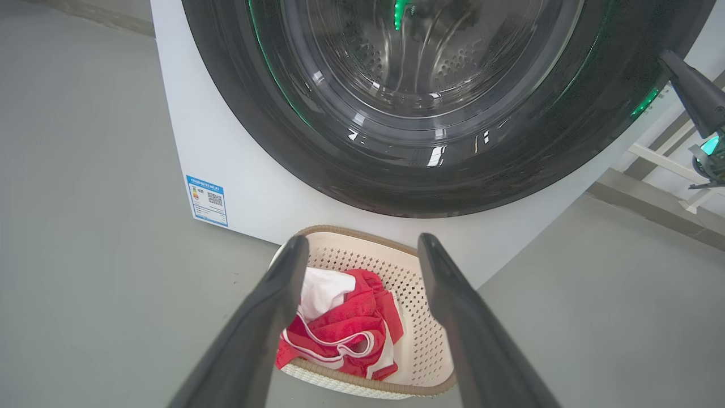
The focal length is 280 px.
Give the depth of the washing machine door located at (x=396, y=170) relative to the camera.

approximately 385 mm

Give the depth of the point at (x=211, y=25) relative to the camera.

approximately 290 mm

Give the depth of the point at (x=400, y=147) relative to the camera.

approximately 385 mm

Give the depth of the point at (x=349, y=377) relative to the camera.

approximately 330 mm

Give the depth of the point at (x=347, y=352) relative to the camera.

approximately 378 mm

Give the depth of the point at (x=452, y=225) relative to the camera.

approximately 465 mm

